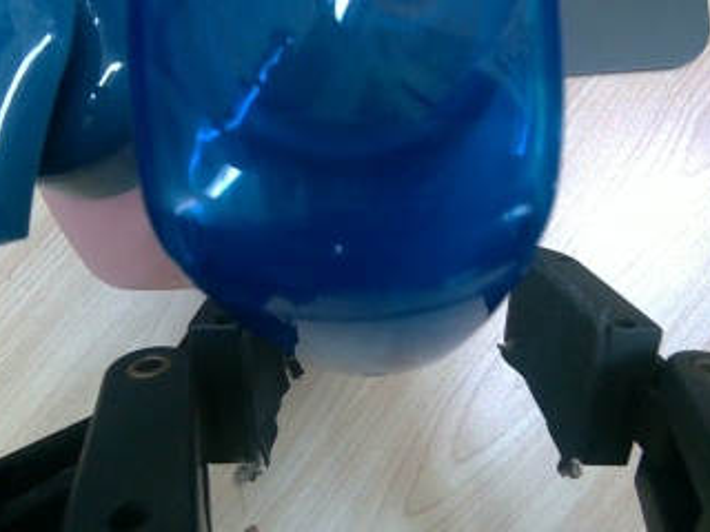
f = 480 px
**Which is the more distant of the spot at <56, 402> and the spot at <34, 151>?
[A] the spot at <34, 151> [B] the spot at <56, 402>**
B

**Length of the straight line joining the spot at <282, 479> and the spot at <56, 402>?
[A] 19.3 centimetres [B] 10.1 centimetres [C] 36.7 centimetres [D] 69.9 centimetres**
B

**What's the camera's distance to the spot at <706, 158>?
[A] 19.1 centimetres [B] 10.3 centimetres**
A

**More than 28 centimetres between the camera and the spot at <700, 346>?
[A] No [B] Yes**
A

**Depth estimate for the spot at <615, 510>, please.
[A] 8.8 centimetres [B] 18.6 centimetres**
B

**What's the camera depth reading for the spot at <282, 479>?
[A] 19.5 centimetres [B] 12.7 centimetres**
A

